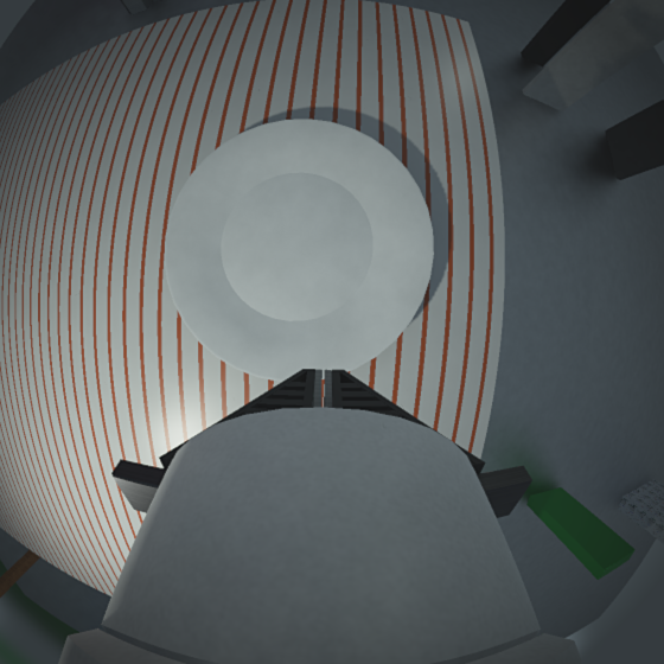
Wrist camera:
Is the plate at pixel (x=299, y=249) more than 49 centimeters from where the picture was taken? True or false? false
Measure the plate at pixel (x=299, y=249) to the point at (x=568, y=532), straight line. 167.7 centimeters
Tell me how far into the scene the point at (x=568, y=532) sits, measured from the camera. 88.6 centimeters
